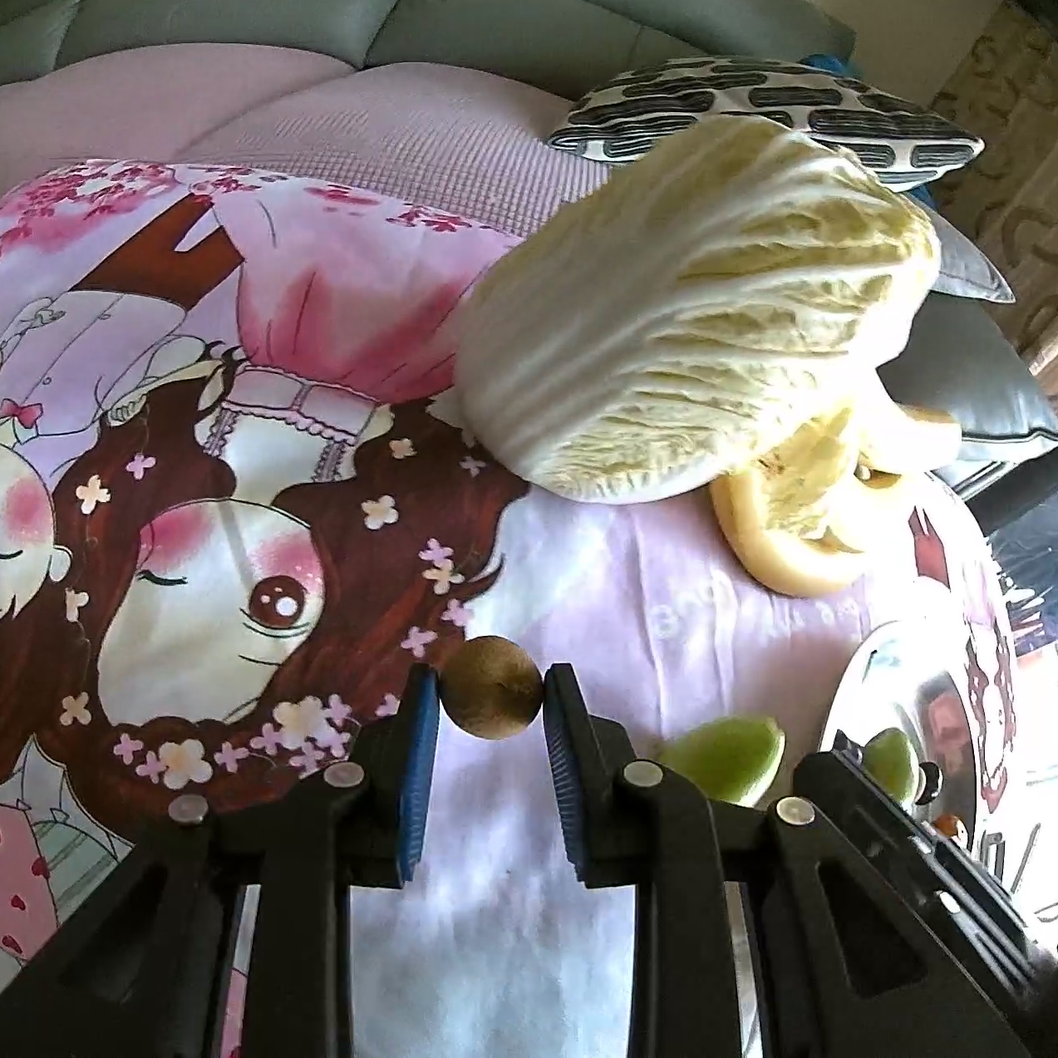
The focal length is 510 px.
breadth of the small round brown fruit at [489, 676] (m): 0.025
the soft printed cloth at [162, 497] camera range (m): 0.156
